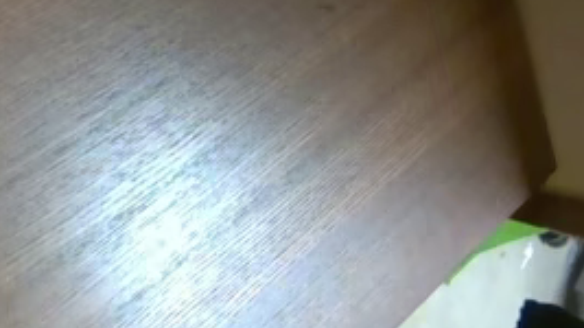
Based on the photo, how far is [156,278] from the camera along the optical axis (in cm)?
35.0

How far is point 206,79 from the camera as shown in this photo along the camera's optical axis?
345 millimetres

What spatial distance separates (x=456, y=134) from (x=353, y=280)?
0.375 ft

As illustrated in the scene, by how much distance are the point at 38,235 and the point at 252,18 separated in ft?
0.488

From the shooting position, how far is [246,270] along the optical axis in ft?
1.265

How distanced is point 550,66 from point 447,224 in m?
0.123

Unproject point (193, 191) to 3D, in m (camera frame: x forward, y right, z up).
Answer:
(0.353, -0.049, -0.013)

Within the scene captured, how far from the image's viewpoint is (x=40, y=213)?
302mm

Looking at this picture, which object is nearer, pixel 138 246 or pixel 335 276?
pixel 138 246

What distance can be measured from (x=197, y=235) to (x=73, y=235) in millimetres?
68

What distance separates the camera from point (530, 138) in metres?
0.525

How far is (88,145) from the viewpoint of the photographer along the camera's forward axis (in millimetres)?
310

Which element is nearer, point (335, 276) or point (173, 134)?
point (173, 134)

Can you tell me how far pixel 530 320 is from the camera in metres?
0.102

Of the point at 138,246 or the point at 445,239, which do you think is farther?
the point at 445,239

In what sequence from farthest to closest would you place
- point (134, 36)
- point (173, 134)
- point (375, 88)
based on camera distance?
point (375, 88) > point (173, 134) > point (134, 36)

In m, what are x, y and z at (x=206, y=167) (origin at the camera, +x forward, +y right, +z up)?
(0.356, -0.043, -0.002)

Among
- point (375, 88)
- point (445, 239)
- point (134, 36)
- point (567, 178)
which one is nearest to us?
point (134, 36)

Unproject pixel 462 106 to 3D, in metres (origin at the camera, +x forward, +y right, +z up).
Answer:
(0.474, 0.103, 0.038)

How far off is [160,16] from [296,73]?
0.290ft

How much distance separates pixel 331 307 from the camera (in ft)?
1.420

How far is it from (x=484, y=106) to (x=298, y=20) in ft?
0.547

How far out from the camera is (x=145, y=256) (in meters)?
0.343
